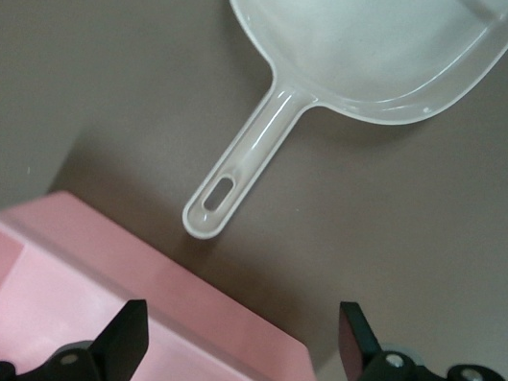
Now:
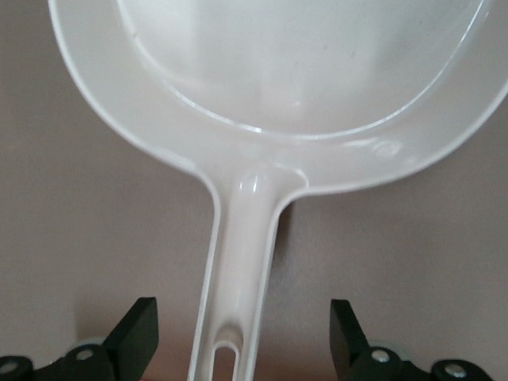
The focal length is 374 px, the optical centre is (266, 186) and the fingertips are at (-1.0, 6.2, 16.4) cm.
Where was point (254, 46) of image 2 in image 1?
[321, 16]
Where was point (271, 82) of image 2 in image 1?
[319, 42]
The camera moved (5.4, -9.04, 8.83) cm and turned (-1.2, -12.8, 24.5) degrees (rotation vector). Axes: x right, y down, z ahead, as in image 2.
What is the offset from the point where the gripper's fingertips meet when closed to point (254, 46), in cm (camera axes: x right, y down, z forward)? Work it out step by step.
In image 1: (321, 16)
Lens distortion: small
Without the rotation = (321, 16) rotated by (1.2, 12.8, -24.5) degrees = (326, -26)
Disparity in x = 326 - 254 = 72 px
Pixels from centre = 326 - 266 = 60 px
Depth = (focal length × move right - pixels from centre × move ahead) / disparity = (374 × 5.4 - 60 × 8.83) / 72 = (2019.6 - 529.8) / 72 = 1489.8 / 72 = 20.7 cm
Right of the camera = (x - centre x) × depth / focal length = (254 - 266) × 20.7 / 374 = -0.7 cm
Down from the camera = (y - centre y) × depth / focal length = (46 - 186) × 20.7 / 374 = -7.7 cm
Offset = (right, down, depth) - fingertips = (-0.7, -7.7, 20.7) - (-1.0, 6.2, 16.4) = (0.3, -13.9, 4.3) cm
Between the fingers? no
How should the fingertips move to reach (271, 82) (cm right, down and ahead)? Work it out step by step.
In image 1: (319, 42)
Lens distortion: small
Without the rotation = (319, 42) rotated by (1.2, 12.8, -24.5) degrees = (335, 0)
Disparity in y = 0 - 82 = -82 px
Pixels from centre = 0 - 186 = -186 px
Depth = (focal length × move down - pixels from centre × move ahead) / disparity = (374 × (-9.04) - (-186) × 8.83) / (-82) = (-3380.96 - (-1642.38)) / (-82) = -1738.58 / (-82) = 21.2 cm
Right of the camera = (x - centre x) × depth / focal length = (271 - 266) × 21.2 / 374 = 0.3 cm
Down from the camera = (y - centre y) × depth / focal length = (82 - 186) × 21.2 / 374 = -5.9 cm
Offset = (right, down, depth) - fingertips = (0.3, -5.9, 21.2) - (-1.0, 6.2, 16.4) = (1.3, -12.1, 4.8) cm
Between the fingers? no
